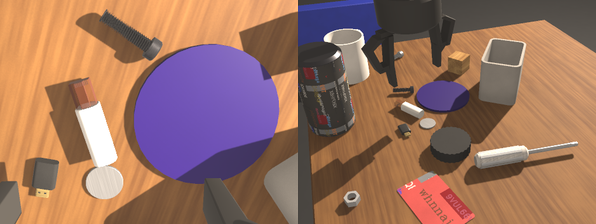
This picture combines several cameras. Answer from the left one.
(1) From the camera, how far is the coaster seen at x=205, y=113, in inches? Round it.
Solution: 7 inches.
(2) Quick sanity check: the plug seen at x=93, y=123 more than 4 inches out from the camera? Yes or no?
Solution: Yes.
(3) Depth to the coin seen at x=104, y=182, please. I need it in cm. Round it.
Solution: 19 centimetres.
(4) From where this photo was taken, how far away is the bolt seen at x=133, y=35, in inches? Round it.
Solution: 6 inches.
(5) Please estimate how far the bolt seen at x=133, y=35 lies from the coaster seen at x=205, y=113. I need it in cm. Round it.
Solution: 6 centimetres.
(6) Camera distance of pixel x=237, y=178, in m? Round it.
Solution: 0.20 metres.
